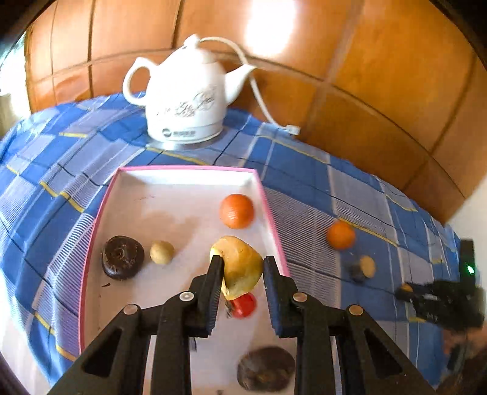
(1) The arm nudges the white electric kettle at pixel (x=185, y=100) directly toward the wooden wall panels at pixel (x=365, y=76). In which image direction does the white electric kettle at pixel (x=185, y=100) move, right or left?
Solution: Right
(2) Placing a thin print of this photo face up on a lightbox and looking down, which side would the wooden wall panels at pixel (x=365, y=76) appear on: right or left?
Solution: Right
(3) If the camera moved only as far as the white electric kettle at pixel (x=185, y=100) is away, would it still fall short of the red fruit at pixel (x=243, y=305)?
Solution: No
